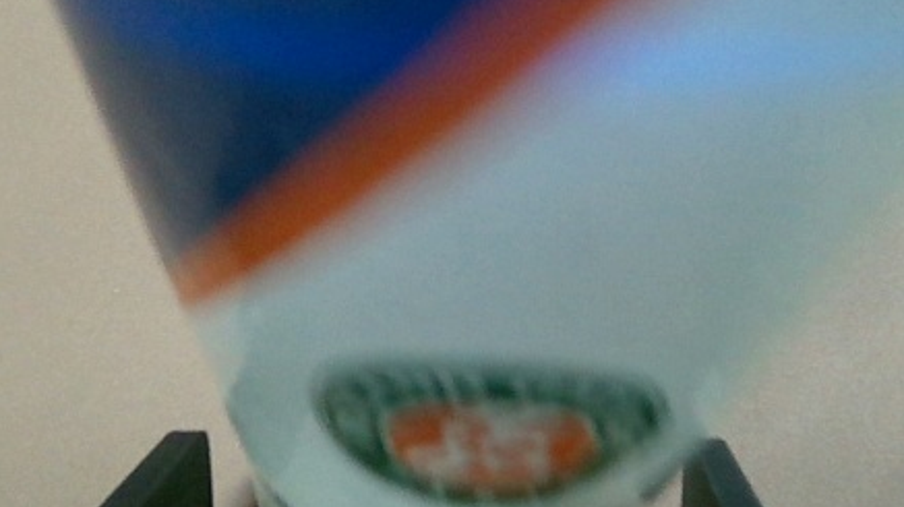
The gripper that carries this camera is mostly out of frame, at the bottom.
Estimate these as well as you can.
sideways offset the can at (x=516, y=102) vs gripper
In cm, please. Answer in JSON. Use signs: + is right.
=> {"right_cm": 1.2}
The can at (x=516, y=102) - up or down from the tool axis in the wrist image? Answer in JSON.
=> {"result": "up"}
